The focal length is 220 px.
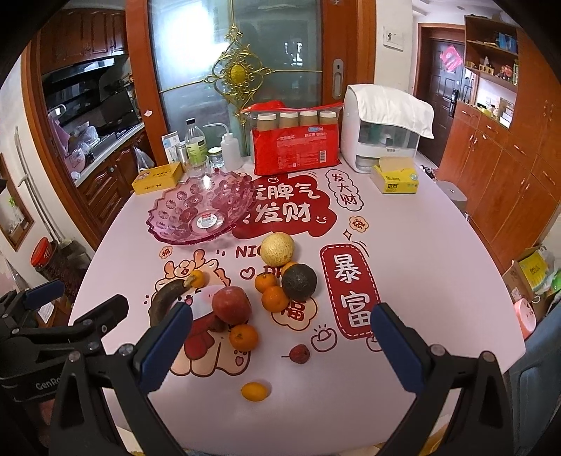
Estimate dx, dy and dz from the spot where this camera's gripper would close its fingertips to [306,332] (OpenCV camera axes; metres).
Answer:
(0.041, 0.113, 0.200)

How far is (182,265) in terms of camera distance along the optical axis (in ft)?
1.411

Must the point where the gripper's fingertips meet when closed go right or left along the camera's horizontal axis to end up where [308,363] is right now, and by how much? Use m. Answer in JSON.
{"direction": "right", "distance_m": 0.041}

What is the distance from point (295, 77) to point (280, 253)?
2.069ft

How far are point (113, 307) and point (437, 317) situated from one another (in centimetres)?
48.2

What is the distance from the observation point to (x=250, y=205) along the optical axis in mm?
447

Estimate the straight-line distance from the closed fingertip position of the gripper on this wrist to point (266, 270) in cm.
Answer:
29.0

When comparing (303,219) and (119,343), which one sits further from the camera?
(303,219)

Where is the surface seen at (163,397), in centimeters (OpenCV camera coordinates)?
(-19.4, 25.6, 24.3)

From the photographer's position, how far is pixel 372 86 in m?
0.477

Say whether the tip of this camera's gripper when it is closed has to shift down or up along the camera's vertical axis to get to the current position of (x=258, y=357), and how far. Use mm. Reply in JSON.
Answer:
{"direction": "down", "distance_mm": 147}

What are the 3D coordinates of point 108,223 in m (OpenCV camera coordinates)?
(-1.280, -0.136, 1.204)

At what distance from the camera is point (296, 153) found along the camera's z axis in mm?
618

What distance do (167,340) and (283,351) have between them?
0.876 ft

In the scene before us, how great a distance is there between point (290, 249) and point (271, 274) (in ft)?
0.179

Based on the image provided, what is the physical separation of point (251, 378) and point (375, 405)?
19.8 centimetres

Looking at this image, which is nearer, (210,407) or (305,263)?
(210,407)

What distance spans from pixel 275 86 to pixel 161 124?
443mm

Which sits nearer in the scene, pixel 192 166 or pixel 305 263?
pixel 305 263

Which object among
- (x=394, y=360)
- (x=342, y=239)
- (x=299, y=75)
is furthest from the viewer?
(x=299, y=75)

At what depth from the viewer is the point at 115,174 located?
1.275 m

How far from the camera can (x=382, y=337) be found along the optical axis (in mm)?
94

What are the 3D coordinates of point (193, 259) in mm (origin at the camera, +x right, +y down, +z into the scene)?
(-193, 39, 440)

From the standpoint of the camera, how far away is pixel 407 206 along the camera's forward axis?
0.540 m

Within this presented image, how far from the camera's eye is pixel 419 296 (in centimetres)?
35.4

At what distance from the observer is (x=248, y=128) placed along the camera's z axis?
717 millimetres

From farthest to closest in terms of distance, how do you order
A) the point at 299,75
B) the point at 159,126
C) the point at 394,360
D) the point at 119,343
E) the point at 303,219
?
the point at 159,126, the point at 299,75, the point at 303,219, the point at 119,343, the point at 394,360
